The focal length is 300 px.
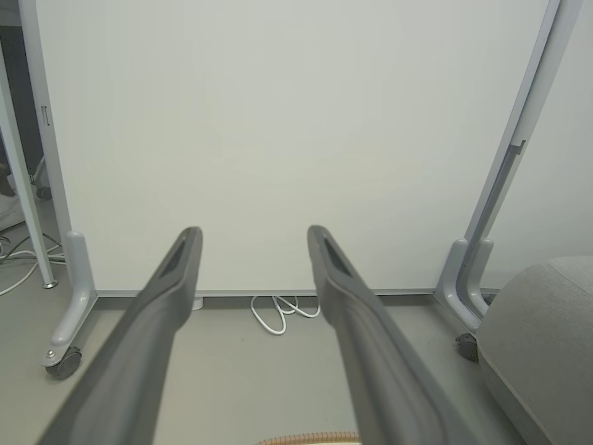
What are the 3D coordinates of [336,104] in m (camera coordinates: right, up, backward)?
(0.083, 0.243, -0.623)

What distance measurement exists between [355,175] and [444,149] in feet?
0.693

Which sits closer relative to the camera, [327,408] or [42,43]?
[42,43]

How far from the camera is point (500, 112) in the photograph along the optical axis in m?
0.705

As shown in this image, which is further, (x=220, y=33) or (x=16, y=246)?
(x=16, y=246)

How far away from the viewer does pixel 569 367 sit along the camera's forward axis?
48.6 cm

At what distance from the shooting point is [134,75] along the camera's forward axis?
0.522 m

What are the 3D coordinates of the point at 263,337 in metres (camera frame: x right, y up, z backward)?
(-0.083, -0.288, -0.763)

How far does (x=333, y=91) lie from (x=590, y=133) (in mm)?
666

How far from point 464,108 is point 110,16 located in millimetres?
728

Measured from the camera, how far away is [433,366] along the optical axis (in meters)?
0.762

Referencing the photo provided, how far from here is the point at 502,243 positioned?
888mm

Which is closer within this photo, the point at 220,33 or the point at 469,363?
the point at 220,33

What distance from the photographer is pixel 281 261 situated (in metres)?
0.772

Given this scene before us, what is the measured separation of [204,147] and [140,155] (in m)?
0.134

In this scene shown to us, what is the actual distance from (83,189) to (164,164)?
0.605ft

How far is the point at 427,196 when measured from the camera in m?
0.768

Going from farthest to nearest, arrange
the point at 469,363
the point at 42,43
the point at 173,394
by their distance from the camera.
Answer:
the point at 469,363, the point at 173,394, the point at 42,43

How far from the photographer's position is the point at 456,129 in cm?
70.2

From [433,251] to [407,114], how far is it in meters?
0.383

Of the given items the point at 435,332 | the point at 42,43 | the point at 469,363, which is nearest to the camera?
the point at 42,43

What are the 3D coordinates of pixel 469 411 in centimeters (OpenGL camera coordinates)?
(35.9, -39.2, -66.2)

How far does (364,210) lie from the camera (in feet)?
2.461
